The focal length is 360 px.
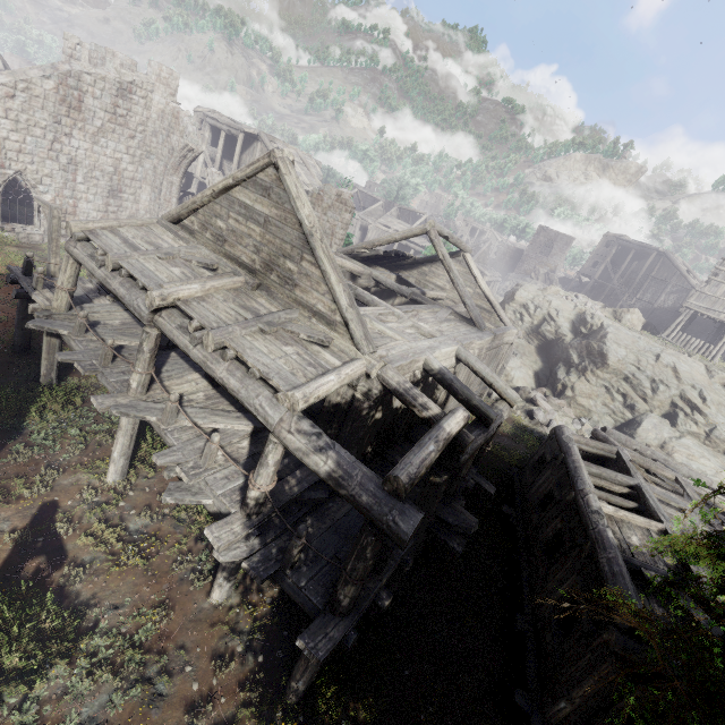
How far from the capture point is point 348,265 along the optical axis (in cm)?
1593

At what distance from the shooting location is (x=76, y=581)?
7.30 meters

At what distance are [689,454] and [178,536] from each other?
2464 cm

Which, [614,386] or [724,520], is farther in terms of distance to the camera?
[614,386]

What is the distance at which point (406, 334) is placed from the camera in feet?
36.2

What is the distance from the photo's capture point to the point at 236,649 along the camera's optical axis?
7301 millimetres

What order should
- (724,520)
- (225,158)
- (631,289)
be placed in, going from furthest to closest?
(631,289), (225,158), (724,520)

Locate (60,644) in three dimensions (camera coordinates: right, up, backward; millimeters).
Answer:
(-5241, -4887, -6293)

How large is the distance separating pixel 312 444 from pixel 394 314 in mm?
7322

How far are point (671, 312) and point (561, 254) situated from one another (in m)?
21.4

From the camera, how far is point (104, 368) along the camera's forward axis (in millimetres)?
9203

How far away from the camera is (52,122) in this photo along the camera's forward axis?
19.5 m

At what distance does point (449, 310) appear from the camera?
15477 mm

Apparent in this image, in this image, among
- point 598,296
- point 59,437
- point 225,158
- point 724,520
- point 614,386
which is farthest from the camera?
point 598,296

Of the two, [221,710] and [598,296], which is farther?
[598,296]

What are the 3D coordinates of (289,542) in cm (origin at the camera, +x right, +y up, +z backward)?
(-142, -350, -706)

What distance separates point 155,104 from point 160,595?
27.0 metres

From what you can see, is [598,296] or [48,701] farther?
[598,296]

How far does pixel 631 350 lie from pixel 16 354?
30931 millimetres

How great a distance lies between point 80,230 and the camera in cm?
985

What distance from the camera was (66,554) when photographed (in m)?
7.78

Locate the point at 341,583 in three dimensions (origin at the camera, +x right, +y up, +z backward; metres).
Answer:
(-0.34, -3.63, -5.95)

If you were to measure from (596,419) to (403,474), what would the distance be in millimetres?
21728
